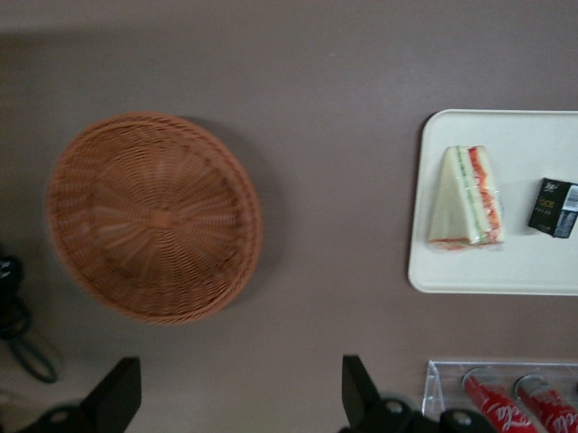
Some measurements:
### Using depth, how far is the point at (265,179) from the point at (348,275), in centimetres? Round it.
19 centimeters

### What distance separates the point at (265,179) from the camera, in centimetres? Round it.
50 centimeters

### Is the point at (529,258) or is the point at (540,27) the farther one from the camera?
The point at (529,258)

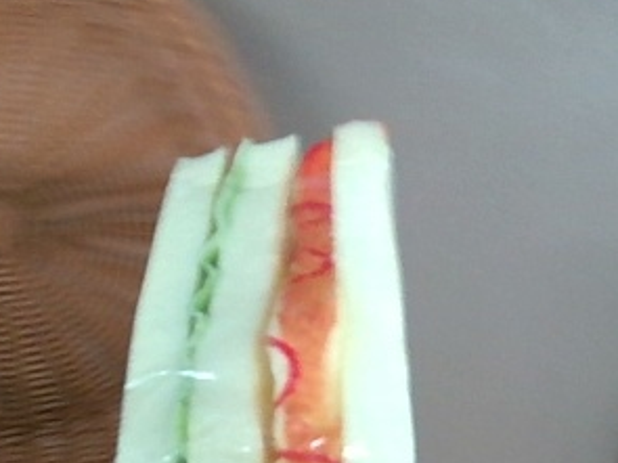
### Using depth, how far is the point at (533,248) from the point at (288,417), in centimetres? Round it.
32 centimeters

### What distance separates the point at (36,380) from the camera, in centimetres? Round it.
44 centimeters

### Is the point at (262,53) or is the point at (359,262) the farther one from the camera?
The point at (262,53)

